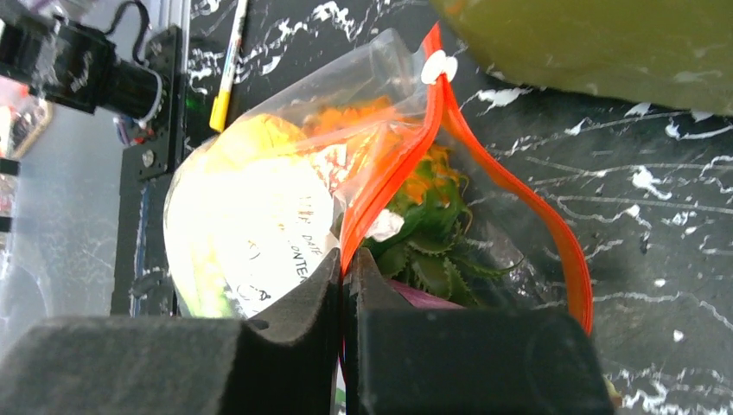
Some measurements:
| the surface at x=699, y=126 depth | 0.196 m. |
| the surface at x=565, y=392 depth | 0.030 m. |
| the surface at x=529, y=210 depth | 0.233 m. |
| the surface at x=584, y=176 depth | 0.220 m. |
| the surface at x=310, y=64 depth | 0.347 m. |
| the surface at x=632, y=263 depth | 0.202 m. |
| depth of the surface at x=672, y=371 | 0.187 m. |
